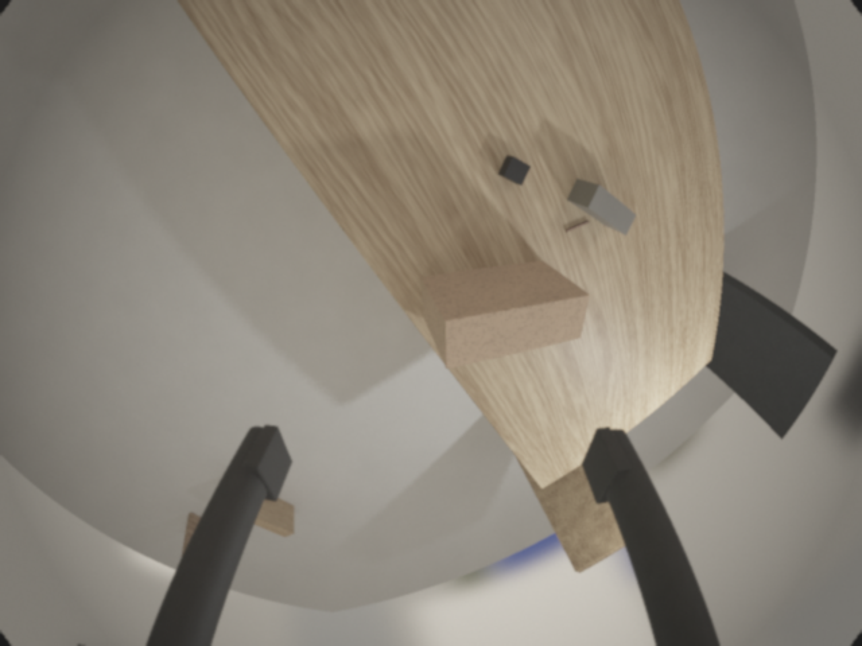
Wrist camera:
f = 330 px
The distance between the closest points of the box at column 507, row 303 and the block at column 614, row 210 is 10.2 centimetres.
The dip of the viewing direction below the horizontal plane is 56 deg.
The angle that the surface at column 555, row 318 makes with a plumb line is 90 deg.
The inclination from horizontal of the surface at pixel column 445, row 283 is 90 deg.
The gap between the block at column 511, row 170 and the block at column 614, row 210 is 9.2 centimetres.
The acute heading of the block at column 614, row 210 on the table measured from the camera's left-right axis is 24 deg.
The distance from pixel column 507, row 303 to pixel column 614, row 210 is 23.1 centimetres.
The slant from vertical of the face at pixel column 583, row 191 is 0 deg.
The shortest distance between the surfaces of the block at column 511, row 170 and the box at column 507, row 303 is 12.1 centimetres.
